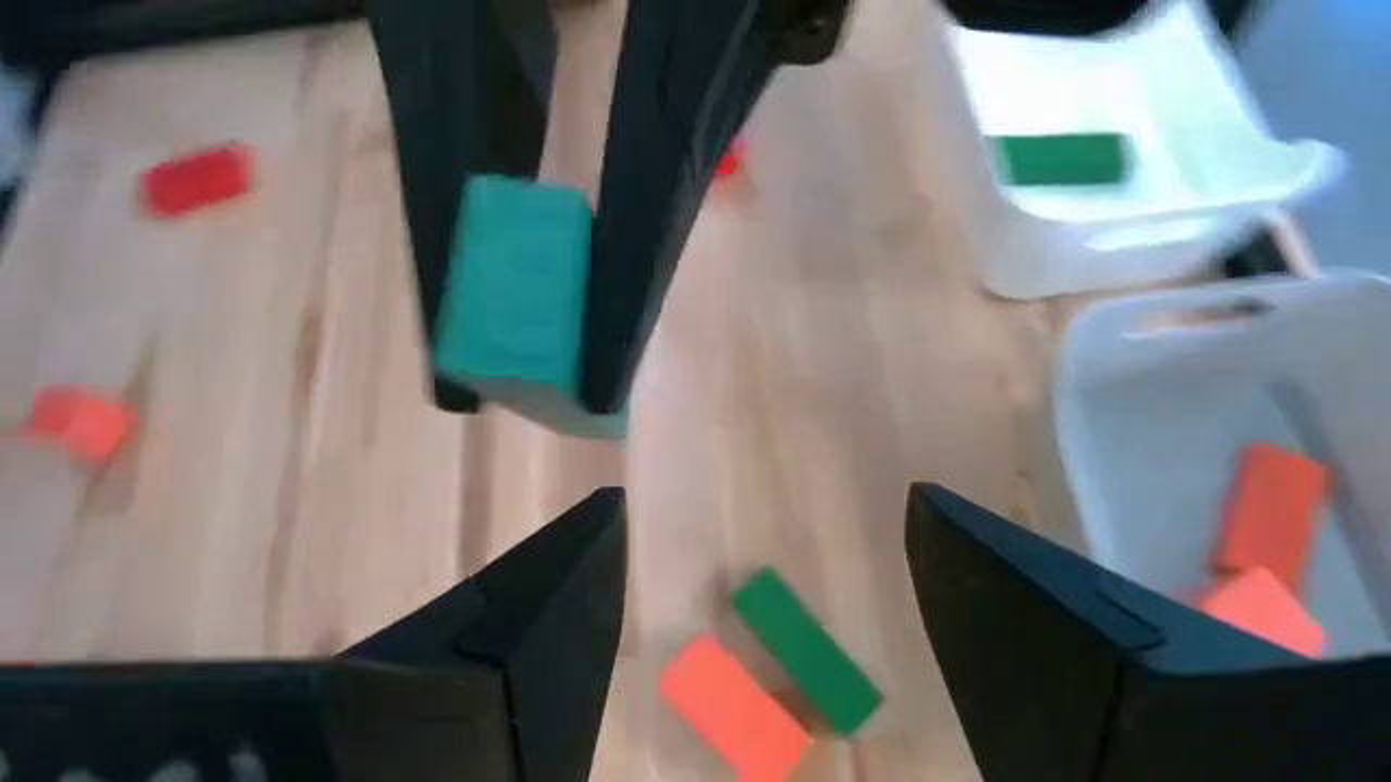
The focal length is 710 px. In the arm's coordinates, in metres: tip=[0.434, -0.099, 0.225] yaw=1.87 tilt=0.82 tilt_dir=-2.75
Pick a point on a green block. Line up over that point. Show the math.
Green block: at (1063, 159)
Spot straight below the gripper: (779, 655)
Offset right in the image ~ 0.171 m
Offset up in the image ~ 0.260 m
Image right, in the arm's axes = (cos(yaw), sin(yaw)) = (cos(1.87), sin(1.87)) = (-0.295, 0.956)
Image up, in the arm's axes = (-sin(yaw), cos(yaw)) = (-0.956, -0.295)
Move = offset right * image right + offset up * image up = 0.171 * (-0.295, 0.956) + 0.260 * (-0.956, -0.295) = (-0.299, 0.087) m
Target = tip + move = (0.434, -0.099) + (-0.299, 0.087) = (0.135, -0.012) m
Distance to move = sqrt((-0.299)**2 + 0.087**2) = 0.311 m
Lined up before moving (within 0.02 m)? 0.311 >= 0.02, so no
